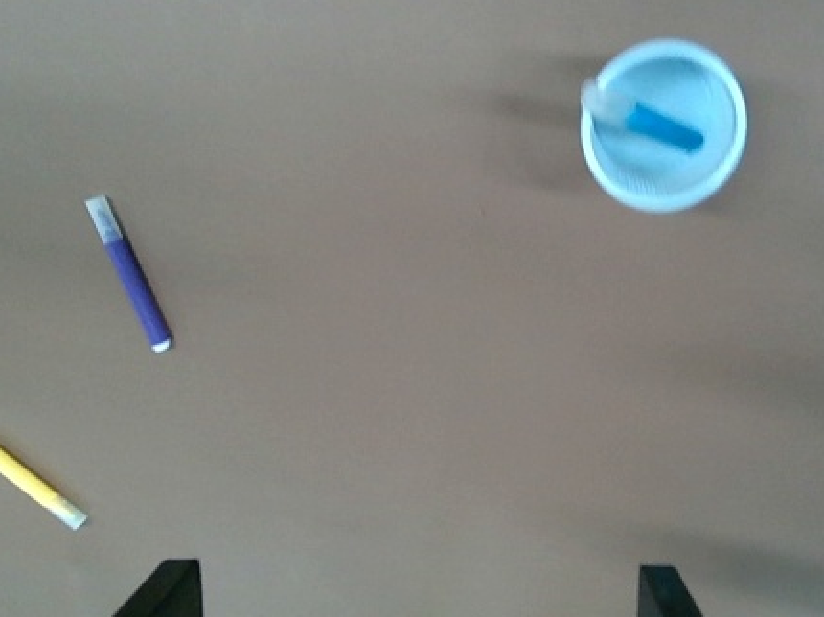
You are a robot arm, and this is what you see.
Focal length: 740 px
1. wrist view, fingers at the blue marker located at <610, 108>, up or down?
up
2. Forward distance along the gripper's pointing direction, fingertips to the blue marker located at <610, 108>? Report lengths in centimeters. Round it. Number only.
27
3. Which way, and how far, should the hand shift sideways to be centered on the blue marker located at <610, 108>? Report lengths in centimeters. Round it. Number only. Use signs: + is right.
+9
